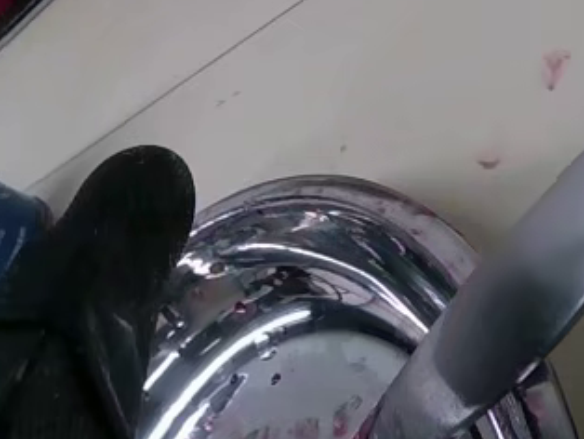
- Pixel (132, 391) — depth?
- 82mm.
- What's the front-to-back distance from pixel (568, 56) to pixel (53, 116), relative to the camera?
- 202mm.
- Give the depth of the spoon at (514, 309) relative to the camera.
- 76mm.
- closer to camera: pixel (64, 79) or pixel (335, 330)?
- Pixel (335, 330).
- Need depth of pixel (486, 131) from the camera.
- 143mm.
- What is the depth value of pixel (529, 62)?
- 143mm.
